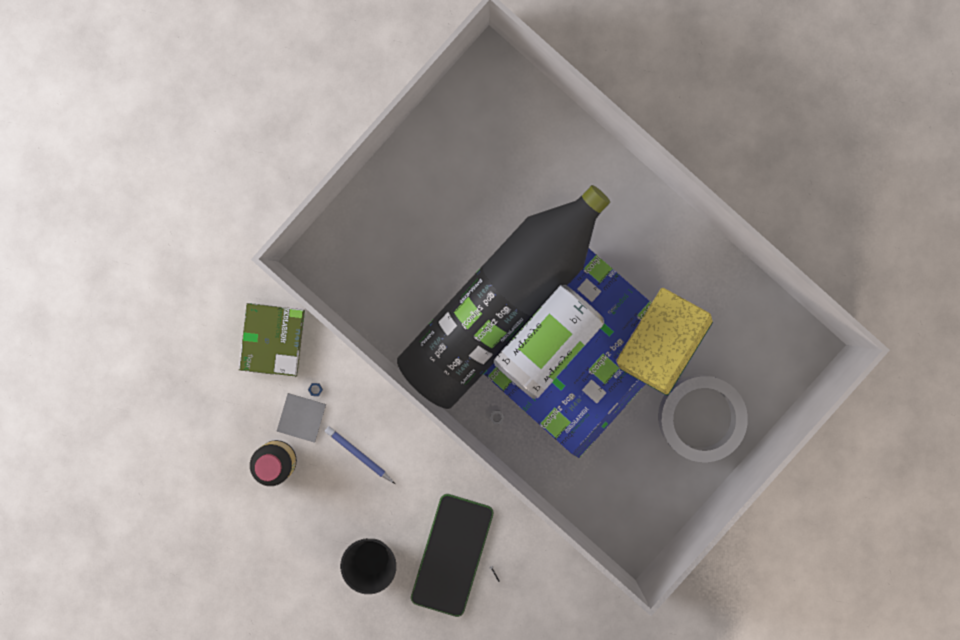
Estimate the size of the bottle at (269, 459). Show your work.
Real size ≈ 4.9 cm
Opposite edges: (258, 448), (287, 477)
Apparent size = √((287 − 258)² + (477 − 448)²) = 41 px
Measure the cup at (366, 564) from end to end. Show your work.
Real size ≈ 6.7 cm
Opposite edges: (348, 546), (387, 585)
Apparent size = √((387 − 348)² + (585 − 546)²) = 55 px
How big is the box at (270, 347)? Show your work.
Real size ≈ 8.1 cm
Opposite edges: (267, 373), (275, 306)
Apparent size = √((275 − 267)² + (373 − 306)²) = 67 px
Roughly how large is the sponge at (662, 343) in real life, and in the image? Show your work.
Real size ≈ 10.8 cm
Opposite edges: (640, 380), (688, 302)
Apparent size = √((688 − 640)² + (380 − 302)²) = 92 px
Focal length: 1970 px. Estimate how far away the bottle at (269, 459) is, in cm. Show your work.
Distance = focal length × real size ÷ apparent size = 1970 × 4.9 ÷ 41 = 235.4 cm
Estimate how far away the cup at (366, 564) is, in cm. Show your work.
Distance = focal length × real size ÷ apparent size = 1970 × 6.7 ÷ 55 = 240.0 cm
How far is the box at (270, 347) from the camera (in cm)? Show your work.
Distance = focal length × real size ÷ apparent size = 1970 × 8.1 ÷ 67 = 238.2 cm
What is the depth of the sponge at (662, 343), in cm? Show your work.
Distance = focal length × real size ÷ apparent size = 1970 × 10.8 ÷ 92 = 231.3 cm
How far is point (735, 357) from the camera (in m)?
2.42
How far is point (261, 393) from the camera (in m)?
2.42
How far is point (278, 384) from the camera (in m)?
2.42
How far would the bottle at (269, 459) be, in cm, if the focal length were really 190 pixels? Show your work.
Distance = focal length × real size ÷ apparent size = 190 × 4.9 ÷ 41 = 22.7 cm
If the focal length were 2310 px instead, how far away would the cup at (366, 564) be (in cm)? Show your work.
Distance = focal length × real size ÷ apparent size = 2310 × 6.7 ÷ 55 = 281.4 cm
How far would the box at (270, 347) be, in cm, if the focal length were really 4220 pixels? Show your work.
Distance = focal length × real size ÷ apparent size = 4220 × 8.1 ÷ 67 = 510.2 cm
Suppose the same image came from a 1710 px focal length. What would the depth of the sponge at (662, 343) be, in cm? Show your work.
Distance = focal length × real size ÷ apparent size = 1710 × 10.8 ÷ 92 = 200.7 cm
